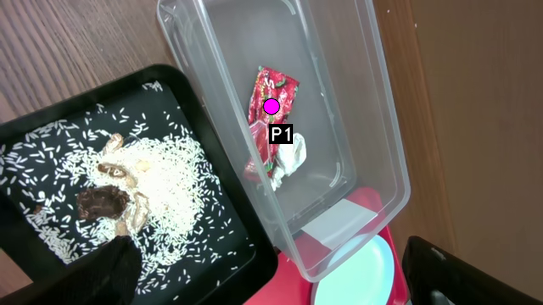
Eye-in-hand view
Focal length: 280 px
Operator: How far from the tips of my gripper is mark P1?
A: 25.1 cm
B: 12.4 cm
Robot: A
